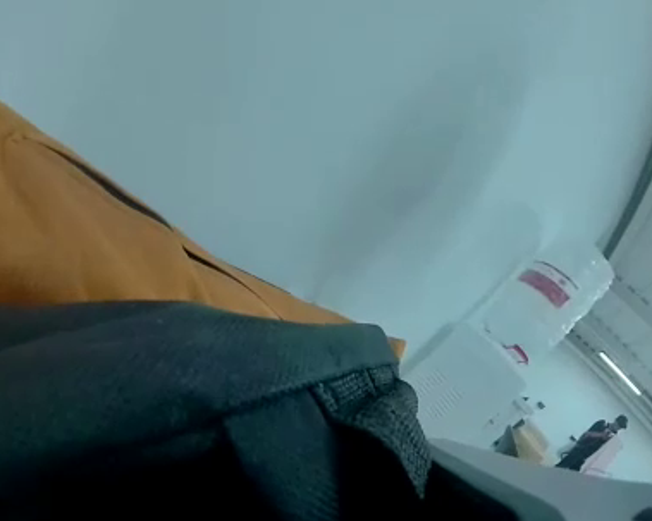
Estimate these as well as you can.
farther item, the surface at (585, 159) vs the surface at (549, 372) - the surface at (549, 372)
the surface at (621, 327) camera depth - 2618 mm
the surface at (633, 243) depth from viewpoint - 1737 mm
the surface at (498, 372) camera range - 607 mm
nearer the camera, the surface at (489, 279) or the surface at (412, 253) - the surface at (412, 253)
